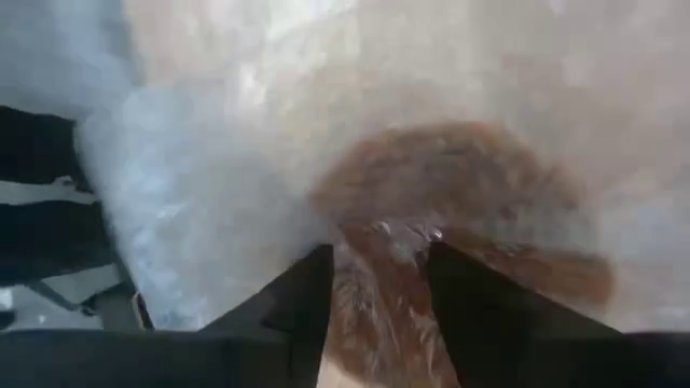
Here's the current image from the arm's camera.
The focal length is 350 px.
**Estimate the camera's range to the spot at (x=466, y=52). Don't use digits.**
One hundred eighty-two millimetres

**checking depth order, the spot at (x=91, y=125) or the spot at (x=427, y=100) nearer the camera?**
The spot at (x=427, y=100)

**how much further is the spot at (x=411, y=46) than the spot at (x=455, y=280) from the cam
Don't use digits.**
One hundred three millimetres

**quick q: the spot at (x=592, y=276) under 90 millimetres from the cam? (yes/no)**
No

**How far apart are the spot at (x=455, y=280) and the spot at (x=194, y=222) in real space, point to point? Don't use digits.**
One hundred eighty-nine millimetres

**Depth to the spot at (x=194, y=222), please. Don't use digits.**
Two hundred twenty-seven millimetres

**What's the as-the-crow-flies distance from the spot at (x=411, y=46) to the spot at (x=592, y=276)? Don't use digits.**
One hundred fifty-five millimetres

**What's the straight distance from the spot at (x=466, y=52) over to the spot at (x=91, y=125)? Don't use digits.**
Two hundred thirty-eight millimetres

